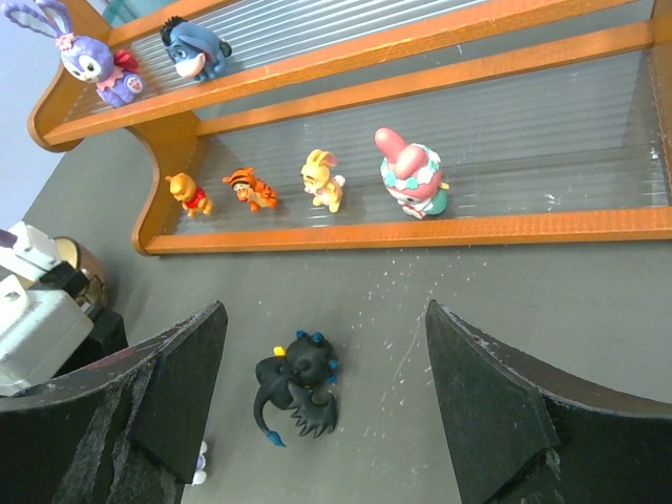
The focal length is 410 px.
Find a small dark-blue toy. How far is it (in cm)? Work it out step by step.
Location: (200, 53)
Endpoints: (181, 76), (203, 27)
Size in the image = √((203 - 181)² + (76 - 27)²) = 54 px
True size ≈ 3.6 cm
Distance = focal length × true size / size in the image = 410 × 3.6 / 54 = 27.3 cm
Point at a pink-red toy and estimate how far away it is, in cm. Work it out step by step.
Location: (412, 167)
Endpoints: (384, 179), (440, 160)
Size in the image = √((440 - 384)² + (179 - 160)²) = 59 px
True size ≈ 4.1 cm
Distance = focal length × true size / size in the image = 410 × 4.1 / 59 = 28.5 cm
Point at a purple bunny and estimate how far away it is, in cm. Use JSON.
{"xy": [87, 58], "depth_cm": 29.7}
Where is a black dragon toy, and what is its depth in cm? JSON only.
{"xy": [290, 377], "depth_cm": 29.7}
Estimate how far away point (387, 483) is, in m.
0.266
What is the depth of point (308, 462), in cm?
29.4
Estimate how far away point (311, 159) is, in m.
0.347
